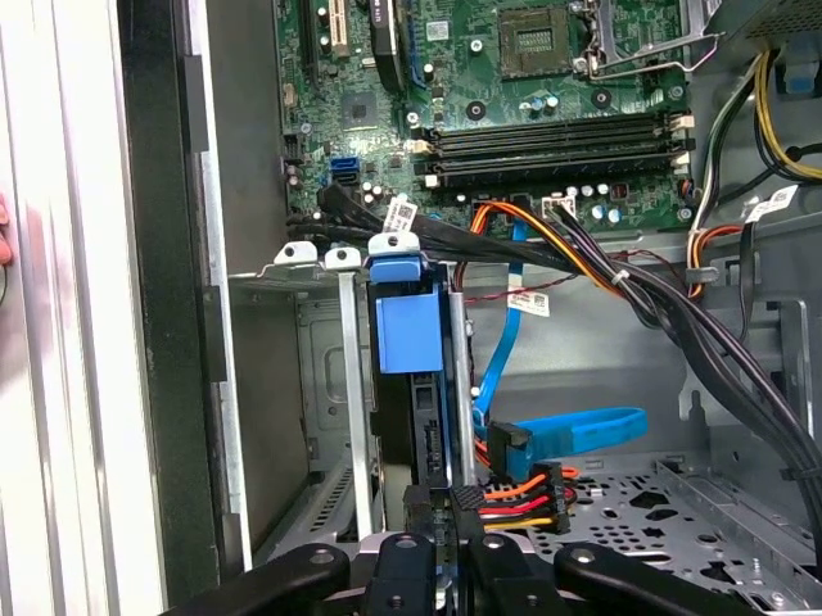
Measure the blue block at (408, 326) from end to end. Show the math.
True size: about 2.6 cm
Opposite edges: (407, 297), (412, 373)
Size in the image = sqrt((412 - 407)^2 + (373 - 297)^2) = 76 px
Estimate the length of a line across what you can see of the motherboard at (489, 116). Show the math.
True size: about 23.8 cm
Opposite edges: (283, 116), (687, 116)
Size in the image = 687 - 283 = 404 px
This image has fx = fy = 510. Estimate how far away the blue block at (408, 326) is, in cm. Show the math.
Distance = focal length * true size / size in the image = 510 * 2.6 / 76 = 17.4 cm
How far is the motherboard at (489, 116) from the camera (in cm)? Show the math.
Distance = focal length * true size / size in the image = 510 * 23.8 / 404 = 30.0 cm
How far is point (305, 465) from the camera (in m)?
0.317
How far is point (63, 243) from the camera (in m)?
0.351
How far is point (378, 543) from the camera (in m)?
0.117
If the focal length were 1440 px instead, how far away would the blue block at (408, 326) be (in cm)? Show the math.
Distance = focal length * true size / size in the image = 1440 * 2.6 / 76 = 49.3 cm
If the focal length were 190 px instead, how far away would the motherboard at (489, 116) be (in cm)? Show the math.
Distance = focal length * true size / size in the image = 190 * 23.8 / 404 = 11.2 cm
